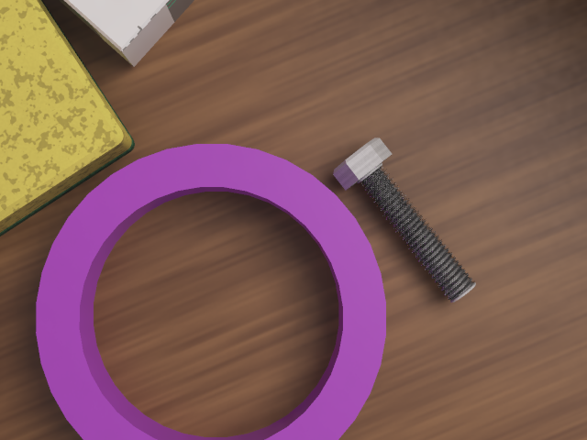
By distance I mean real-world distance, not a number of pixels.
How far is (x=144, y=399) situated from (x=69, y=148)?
8.2 cm

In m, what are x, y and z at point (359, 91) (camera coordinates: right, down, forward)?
(0.021, -0.040, 0.356)

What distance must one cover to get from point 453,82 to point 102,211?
115 mm

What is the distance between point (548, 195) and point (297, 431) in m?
0.107

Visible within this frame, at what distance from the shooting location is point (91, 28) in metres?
0.355

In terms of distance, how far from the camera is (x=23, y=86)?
1.074 ft

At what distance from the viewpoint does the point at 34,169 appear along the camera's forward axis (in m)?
0.327

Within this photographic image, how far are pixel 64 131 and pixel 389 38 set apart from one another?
0.343 feet

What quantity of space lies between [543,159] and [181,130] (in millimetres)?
113

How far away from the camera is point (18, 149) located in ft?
1.072

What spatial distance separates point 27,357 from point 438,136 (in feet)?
0.473

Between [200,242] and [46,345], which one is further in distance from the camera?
[200,242]

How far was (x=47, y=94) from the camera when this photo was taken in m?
0.327

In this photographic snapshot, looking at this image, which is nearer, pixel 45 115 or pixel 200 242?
pixel 45 115

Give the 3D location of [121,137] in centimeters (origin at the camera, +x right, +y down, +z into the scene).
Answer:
(-4.9, -2.4, 32.9)

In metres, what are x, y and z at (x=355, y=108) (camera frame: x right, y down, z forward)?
(0.019, -0.035, 0.356)

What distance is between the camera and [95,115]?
32.7 cm

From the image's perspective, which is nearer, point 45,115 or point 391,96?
point 45,115

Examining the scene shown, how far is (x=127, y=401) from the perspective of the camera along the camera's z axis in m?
0.351

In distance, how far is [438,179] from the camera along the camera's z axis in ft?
1.168

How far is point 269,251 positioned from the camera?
0.355 metres
